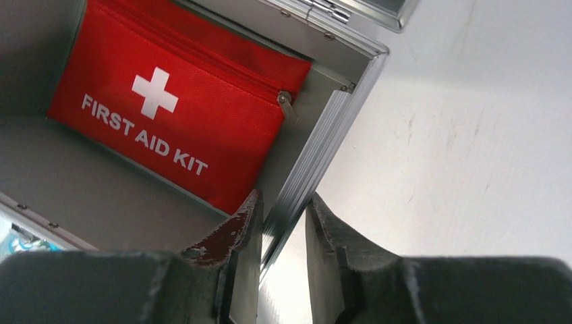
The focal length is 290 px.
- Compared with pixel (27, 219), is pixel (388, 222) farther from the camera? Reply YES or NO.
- YES
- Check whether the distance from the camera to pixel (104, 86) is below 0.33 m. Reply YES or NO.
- YES
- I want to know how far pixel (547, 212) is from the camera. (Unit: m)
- 0.220 m
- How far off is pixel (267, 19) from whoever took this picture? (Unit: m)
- 0.180 m
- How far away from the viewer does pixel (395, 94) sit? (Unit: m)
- 0.223 m
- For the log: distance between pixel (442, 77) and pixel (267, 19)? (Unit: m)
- 0.137 m
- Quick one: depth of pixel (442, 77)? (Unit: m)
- 0.217 m
